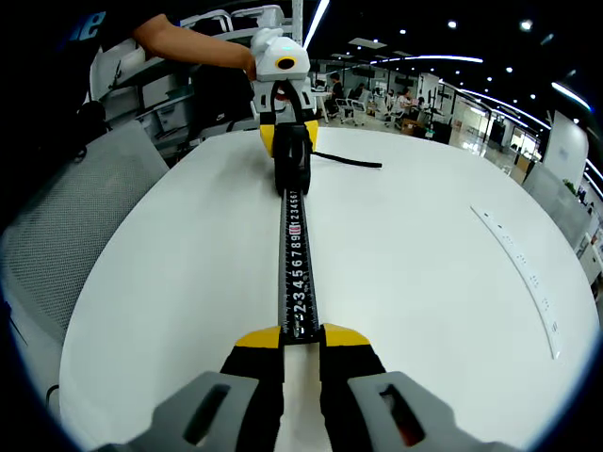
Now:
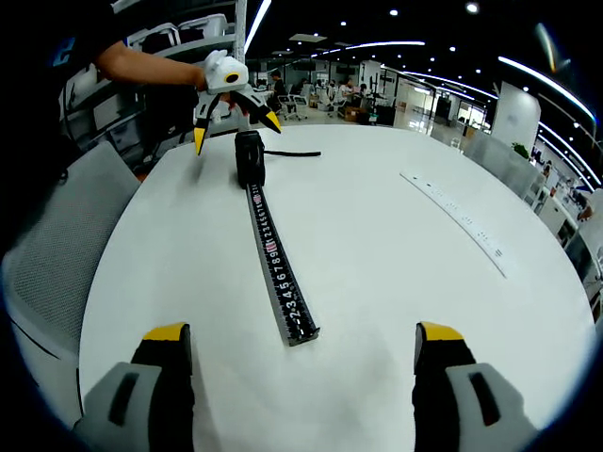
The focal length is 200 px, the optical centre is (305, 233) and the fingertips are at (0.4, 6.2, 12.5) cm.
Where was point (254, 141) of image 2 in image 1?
[299, 135]
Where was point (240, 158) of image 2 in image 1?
[279, 152]
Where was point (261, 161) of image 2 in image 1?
[306, 162]
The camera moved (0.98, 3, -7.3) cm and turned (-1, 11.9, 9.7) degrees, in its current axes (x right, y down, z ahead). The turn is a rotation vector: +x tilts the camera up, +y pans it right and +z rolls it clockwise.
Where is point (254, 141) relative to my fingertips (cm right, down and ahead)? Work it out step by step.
Match in image 1: (299, 135)
Lens distortion: too large to triangulate
Depth ≈ 27.8 cm
Right of the camera ≈ -7.8 cm
Down from the camera ≈ -14.1 cm
From the fingertips = (right, down, depth) − fingertips = (-7.8, -14.1, 27.8) − (0.4, 6.2, 12.5) = (-8.2, -20.3, 15.3) cm
Between the fingers? no
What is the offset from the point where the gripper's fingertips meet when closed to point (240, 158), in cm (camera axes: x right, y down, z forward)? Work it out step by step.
Match in image 1: (279, 152)
Lens distortion: too large to triangulate
Depth ≈ 28.3 cm
Right of the camera ≈ -10.0 cm
Down from the camera ≈ -11.6 cm
From the fingertips = (right, down, depth) − fingertips = (-10.0, -11.6, 28.3) − (0.4, 6.2, 12.5) = (-10.4, -17.8, 15.8) cm
Between the fingers? no
